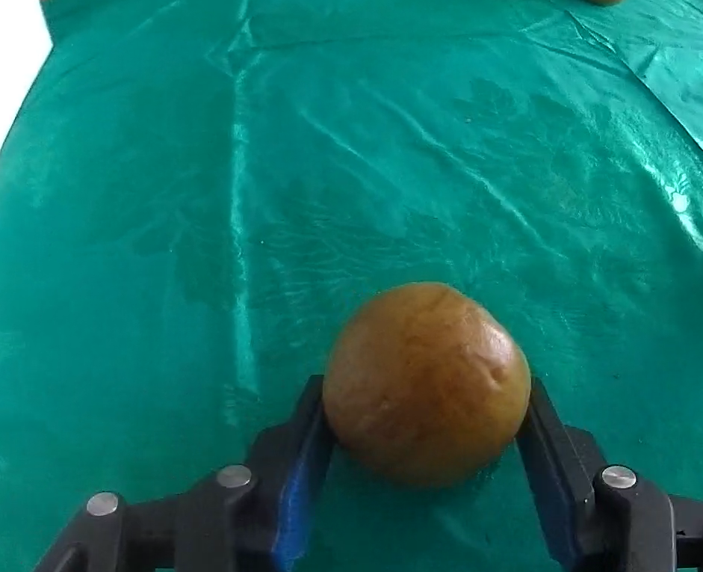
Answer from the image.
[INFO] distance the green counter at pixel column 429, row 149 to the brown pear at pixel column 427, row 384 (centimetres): 13
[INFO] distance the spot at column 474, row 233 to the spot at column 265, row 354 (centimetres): 8
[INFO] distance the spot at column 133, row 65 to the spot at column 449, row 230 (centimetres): 23
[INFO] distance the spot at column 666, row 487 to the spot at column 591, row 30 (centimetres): 31
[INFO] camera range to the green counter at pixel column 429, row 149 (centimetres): 19
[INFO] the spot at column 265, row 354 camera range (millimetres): 140
